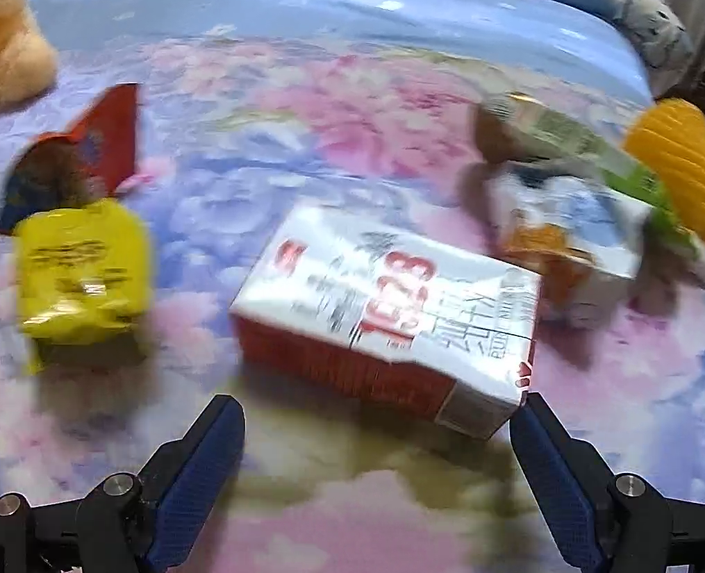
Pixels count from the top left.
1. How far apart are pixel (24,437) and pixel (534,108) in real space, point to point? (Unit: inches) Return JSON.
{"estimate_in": 9.6}
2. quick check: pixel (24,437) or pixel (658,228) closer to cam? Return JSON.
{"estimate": "pixel (24,437)"}
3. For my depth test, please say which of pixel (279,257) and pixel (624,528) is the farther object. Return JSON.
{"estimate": "pixel (279,257)"}
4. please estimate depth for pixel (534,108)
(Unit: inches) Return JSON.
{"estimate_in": 6.7}
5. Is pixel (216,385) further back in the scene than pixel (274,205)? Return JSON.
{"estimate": false}
